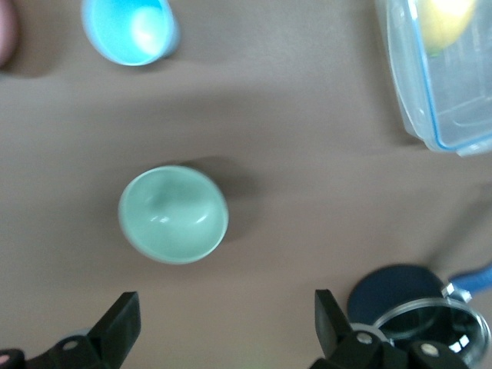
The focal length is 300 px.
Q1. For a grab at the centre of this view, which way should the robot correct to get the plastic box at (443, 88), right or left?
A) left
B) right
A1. B) right

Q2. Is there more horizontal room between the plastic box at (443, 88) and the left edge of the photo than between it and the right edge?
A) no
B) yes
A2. B) yes

